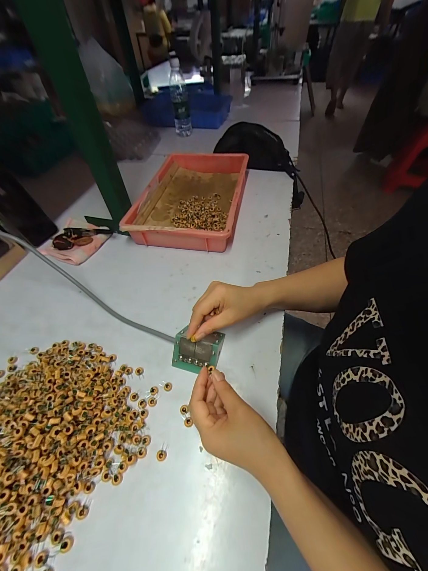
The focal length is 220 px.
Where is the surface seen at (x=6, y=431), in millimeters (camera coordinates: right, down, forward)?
(-257, 181, 274)

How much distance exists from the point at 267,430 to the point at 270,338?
0.495 ft

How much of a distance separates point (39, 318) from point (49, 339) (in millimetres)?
59

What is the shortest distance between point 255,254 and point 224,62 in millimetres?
1695

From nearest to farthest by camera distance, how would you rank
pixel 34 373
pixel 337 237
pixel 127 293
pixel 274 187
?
pixel 34 373 < pixel 127 293 < pixel 274 187 < pixel 337 237

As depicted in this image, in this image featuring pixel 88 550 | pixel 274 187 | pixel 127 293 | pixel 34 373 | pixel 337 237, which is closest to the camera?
pixel 88 550

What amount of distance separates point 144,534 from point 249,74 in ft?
6.87

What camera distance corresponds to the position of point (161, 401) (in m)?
0.32

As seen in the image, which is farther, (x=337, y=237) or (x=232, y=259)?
(x=337, y=237)

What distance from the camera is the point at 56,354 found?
0.37 meters

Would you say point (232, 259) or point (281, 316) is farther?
point (232, 259)

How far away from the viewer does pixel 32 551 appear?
0.771 ft

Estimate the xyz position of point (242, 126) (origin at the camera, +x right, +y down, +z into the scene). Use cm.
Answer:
(8.3, -46.4, 64.3)

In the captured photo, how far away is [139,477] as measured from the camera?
0.885 feet

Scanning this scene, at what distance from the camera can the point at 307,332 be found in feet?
1.84

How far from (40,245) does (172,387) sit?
514mm

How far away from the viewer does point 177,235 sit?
47.0 cm

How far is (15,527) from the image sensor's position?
24.0 centimetres

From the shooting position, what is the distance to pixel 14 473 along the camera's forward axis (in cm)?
25.1

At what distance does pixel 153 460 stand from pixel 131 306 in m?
0.25

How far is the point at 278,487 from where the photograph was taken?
0.21 metres

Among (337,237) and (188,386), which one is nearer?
(188,386)

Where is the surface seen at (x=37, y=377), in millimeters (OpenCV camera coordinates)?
(-258, 134, 322)
